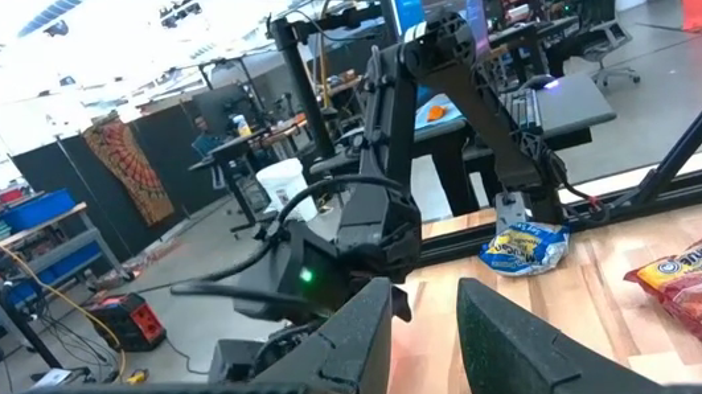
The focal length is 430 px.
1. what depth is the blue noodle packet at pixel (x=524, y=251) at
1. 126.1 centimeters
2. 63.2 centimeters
2.
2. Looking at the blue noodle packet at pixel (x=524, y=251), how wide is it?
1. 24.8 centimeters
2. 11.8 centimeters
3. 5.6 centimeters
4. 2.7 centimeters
2.
